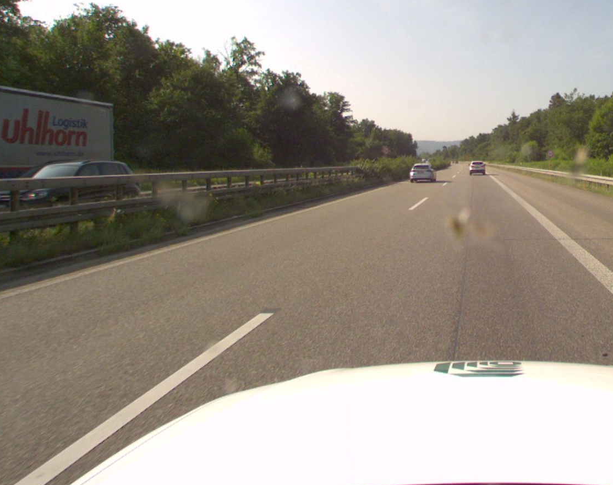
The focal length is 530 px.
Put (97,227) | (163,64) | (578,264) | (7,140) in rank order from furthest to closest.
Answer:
(163,64) > (7,140) > (97,227) > (578,264)

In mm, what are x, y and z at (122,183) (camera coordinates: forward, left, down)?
(13374, 3754, -1363)

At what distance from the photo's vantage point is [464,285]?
6.42 m

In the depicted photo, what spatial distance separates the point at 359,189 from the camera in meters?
30.7

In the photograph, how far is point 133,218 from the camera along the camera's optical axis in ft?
41.7

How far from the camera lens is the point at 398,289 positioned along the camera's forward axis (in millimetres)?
6580

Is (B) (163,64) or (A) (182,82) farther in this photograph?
(B) (163,64)

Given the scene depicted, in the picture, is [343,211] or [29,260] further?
[343,211]

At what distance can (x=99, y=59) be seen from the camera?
61935mm

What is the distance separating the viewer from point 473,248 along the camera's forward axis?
9192 mm

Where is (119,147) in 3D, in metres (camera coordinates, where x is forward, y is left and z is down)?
(24.65, 7.14, -3.93)

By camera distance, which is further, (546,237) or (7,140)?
(7,140)

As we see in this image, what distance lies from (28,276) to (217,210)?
248 inches

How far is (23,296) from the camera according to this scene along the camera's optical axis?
25.8 ft

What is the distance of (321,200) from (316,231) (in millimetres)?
11042

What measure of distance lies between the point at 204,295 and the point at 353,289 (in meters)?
1.76

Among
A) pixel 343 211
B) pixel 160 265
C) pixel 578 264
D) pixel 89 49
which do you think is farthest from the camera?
pixel 89 49

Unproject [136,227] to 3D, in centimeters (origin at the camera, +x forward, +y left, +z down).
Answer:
(1240, 317, -38)

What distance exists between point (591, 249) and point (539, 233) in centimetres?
231

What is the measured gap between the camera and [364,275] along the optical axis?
7.61 meters

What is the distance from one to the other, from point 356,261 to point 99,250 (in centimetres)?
489

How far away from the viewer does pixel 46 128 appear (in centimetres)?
2104

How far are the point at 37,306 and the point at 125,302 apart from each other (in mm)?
905
